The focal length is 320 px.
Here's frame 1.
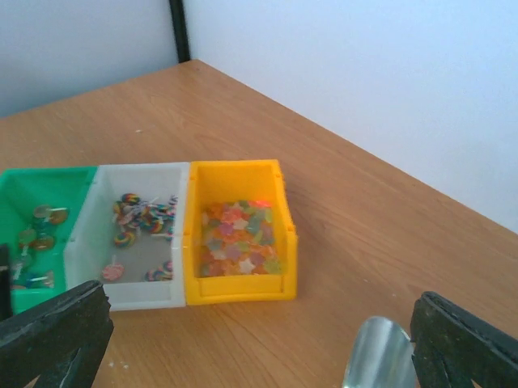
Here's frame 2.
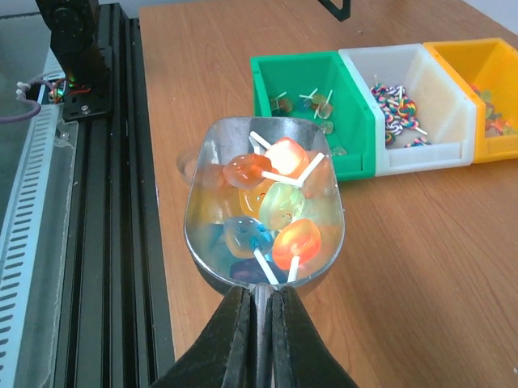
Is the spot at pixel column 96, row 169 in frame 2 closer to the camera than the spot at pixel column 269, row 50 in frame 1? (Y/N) Y
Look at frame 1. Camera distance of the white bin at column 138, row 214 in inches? 17.2 inches
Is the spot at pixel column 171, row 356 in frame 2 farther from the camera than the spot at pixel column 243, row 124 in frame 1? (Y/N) N
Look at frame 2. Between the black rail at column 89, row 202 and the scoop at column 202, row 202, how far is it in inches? 12.1 inches
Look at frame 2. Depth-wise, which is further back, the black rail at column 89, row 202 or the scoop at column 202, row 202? The black rail
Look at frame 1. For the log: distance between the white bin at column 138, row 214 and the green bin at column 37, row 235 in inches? 5.3 inches
